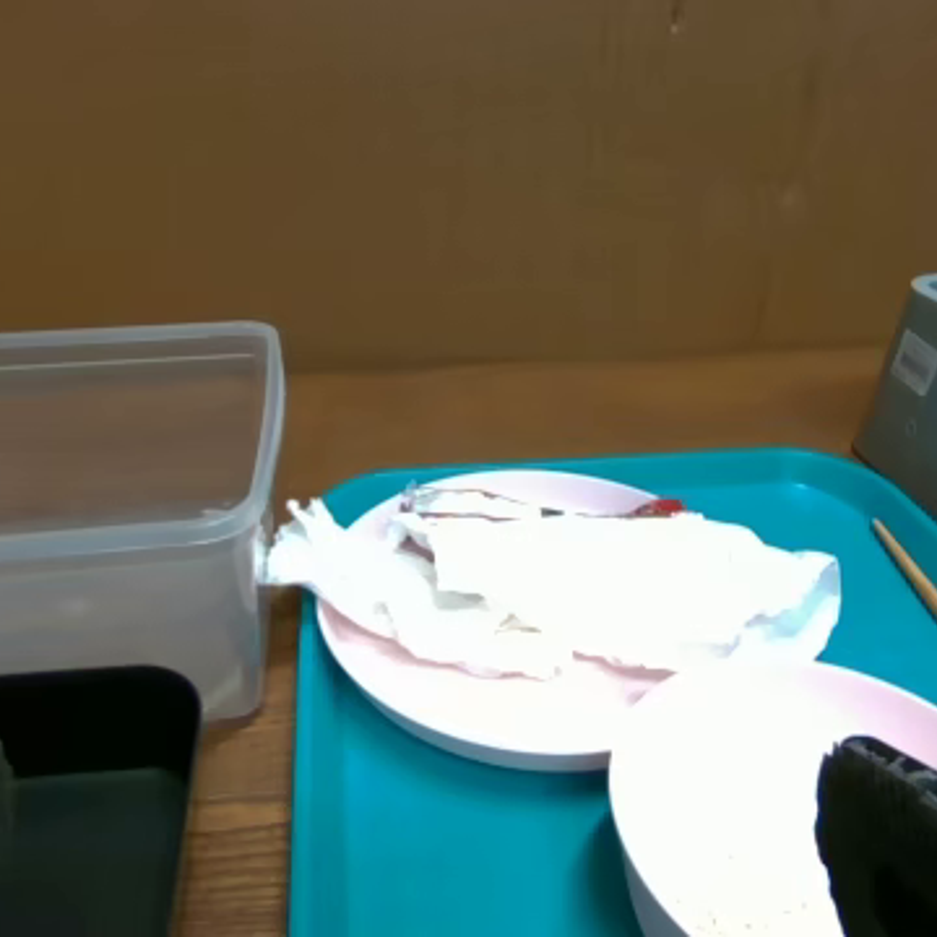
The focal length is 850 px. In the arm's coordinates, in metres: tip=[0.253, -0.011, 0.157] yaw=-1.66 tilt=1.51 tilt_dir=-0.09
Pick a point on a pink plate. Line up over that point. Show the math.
Pink plate: pixel (524, 724)
Going straight down, the gripper lands: below the picture
Offset right in the picture: about 0.038 m
Offset up in the picture: about 0.156 m
Picture right, in the arm's axes = (cos(yaw), sin(yaw)) = (cos(-1.66), sin(-1.66)) = (-0.089, -0.996)
Picture up, in the arm's axes = (-sin(yaw), cos(yaw)) = (0.996, -0.089)
Move = offset right * picture right + offset up * picture up = 0.038 * (-0.089, -0.996) + 0.156 * (0.996, -0.089) = (0.152, -0.052) m
Target = tip + move = (0.253, -0.011) + (0.152, -0.052) = (0.405, -0.063) m
Length of the move = sqrt(0.152^2 + (-0.052)^2) = 0.161 m
Lined up before the move (within 0.02 m)? 0.161 >= 0.02, so no
